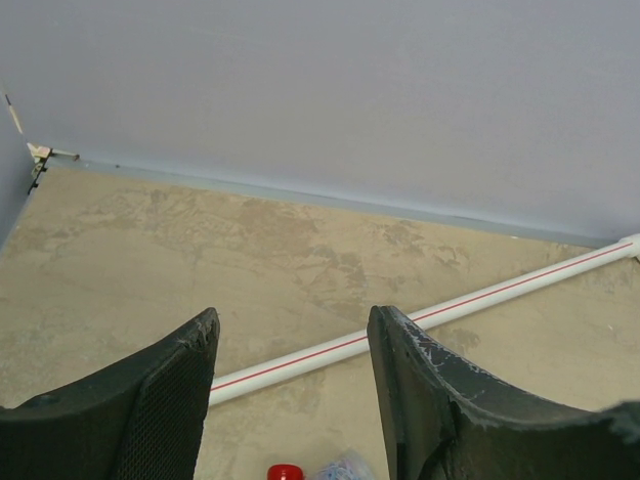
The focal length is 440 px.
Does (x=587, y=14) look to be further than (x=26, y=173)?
No

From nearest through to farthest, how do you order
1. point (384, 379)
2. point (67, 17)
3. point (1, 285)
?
point (384, 379) < point (67, 17) < point (1, 285)

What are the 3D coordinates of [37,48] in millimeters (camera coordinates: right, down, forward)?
(-315, -213, 490)

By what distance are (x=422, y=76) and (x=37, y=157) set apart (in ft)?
1.73

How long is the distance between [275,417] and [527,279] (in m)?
0.40

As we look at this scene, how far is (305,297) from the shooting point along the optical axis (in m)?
0.56

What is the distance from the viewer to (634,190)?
0.62 metres

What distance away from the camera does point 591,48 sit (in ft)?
1.47

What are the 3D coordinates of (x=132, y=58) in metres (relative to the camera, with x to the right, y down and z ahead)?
(-0.210, -0.203, 0.493)

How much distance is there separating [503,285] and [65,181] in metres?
0.61

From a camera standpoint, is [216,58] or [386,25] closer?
[386,25]

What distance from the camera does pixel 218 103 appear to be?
53.7 centimetres

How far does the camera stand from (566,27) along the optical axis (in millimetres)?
431

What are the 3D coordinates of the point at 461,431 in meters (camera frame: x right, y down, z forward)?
(0.022, 0.030, 0.069)

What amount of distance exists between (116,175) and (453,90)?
0.46 m

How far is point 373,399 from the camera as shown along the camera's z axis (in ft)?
1.64

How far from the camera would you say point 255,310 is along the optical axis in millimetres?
535

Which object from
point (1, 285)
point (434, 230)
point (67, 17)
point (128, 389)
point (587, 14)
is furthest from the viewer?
point (434, 230)

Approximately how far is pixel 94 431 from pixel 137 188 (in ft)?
1.95

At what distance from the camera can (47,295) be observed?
0.50 m

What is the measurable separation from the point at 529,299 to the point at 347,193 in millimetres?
304

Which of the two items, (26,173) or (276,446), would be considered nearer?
(276,446)

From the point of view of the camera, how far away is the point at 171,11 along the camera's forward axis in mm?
444
